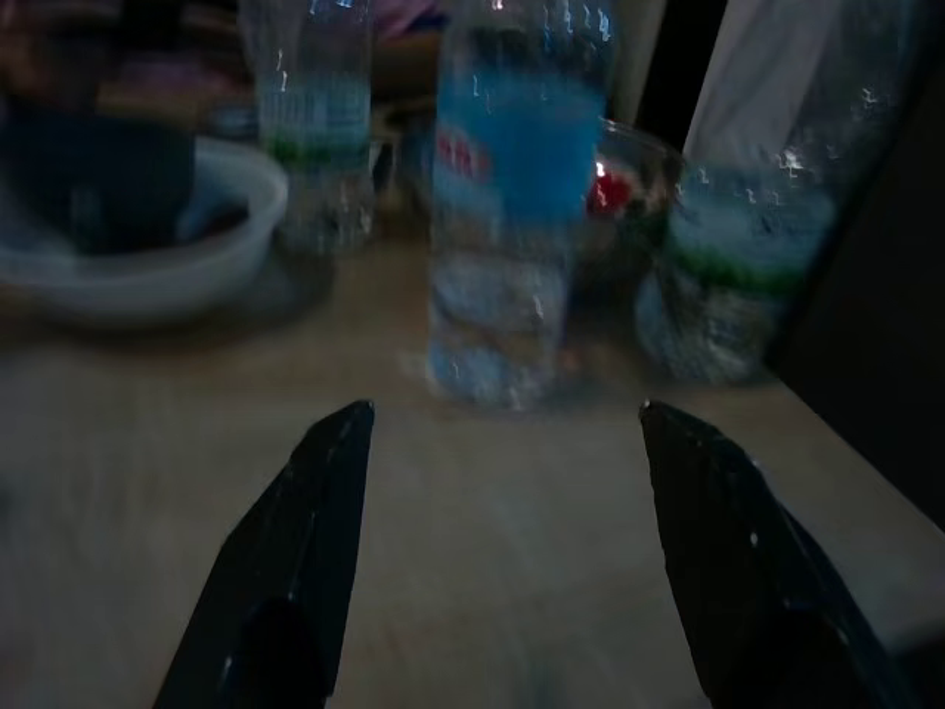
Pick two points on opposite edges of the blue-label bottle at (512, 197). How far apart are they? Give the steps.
Real size ≈ 6.0 cm
Edge pixels: (431, 186), (583, 208)
Apparent size = √((583 − 431)² + (208 − 186)²) = 154 px
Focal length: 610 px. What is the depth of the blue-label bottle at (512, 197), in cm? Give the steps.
Depth = focal length × real size ÷ apparent size = 610 × 6.0 ÷ 154 = 23.8 cm
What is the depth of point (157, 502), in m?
0.231
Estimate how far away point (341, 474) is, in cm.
8.5
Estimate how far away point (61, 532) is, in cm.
21.8
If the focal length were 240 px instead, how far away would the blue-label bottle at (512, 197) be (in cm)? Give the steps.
Depth = focal length × real size ÷ apparent size = 240 × 6.0 ÷ 154 = 9.4 cm
